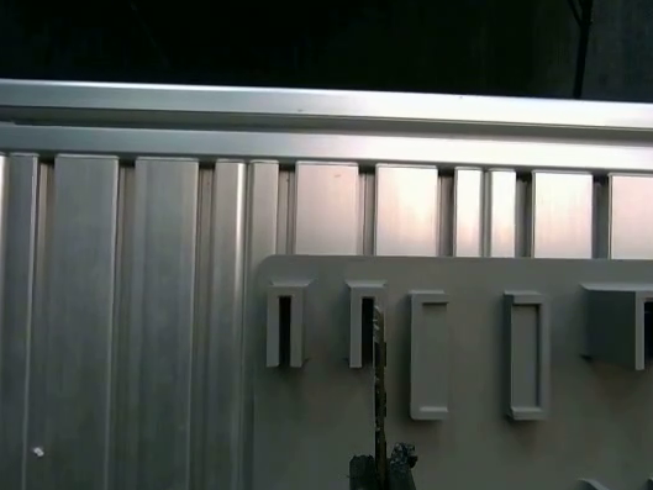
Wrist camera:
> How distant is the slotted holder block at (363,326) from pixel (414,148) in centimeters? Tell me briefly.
Estimated: 9.3 centimeters.
